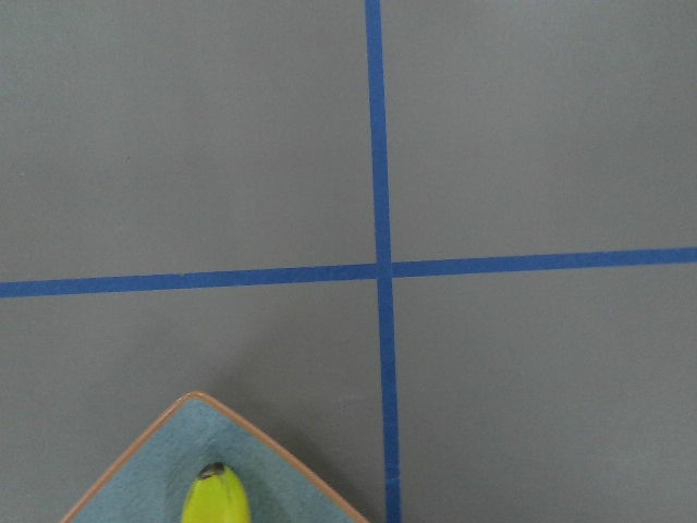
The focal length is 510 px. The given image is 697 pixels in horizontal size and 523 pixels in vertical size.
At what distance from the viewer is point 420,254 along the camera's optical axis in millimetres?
336

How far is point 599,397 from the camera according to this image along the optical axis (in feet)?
1.108

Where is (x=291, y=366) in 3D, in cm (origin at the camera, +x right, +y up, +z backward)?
(-3.8, -6.9, -33.8)

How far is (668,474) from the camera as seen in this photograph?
33.8 cm

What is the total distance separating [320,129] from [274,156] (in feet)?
0.116

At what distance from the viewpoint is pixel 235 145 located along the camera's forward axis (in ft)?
1.100

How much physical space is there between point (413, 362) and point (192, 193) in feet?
0.608

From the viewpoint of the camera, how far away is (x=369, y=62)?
33.4 cm

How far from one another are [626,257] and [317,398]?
0.226 meters

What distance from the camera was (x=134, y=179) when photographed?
336mm

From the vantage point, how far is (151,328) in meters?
0.338

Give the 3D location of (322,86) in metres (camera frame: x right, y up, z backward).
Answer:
(-0.017, 0.117, -0.335)

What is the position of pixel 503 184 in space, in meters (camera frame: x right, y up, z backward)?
(0.103, 0.052, -0.335)

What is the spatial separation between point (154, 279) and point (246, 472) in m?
0.139

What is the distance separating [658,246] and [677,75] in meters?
0.114

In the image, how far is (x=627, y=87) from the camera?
33.4 cm

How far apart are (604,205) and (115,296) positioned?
33.1cm

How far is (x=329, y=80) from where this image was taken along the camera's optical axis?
13.17 inches
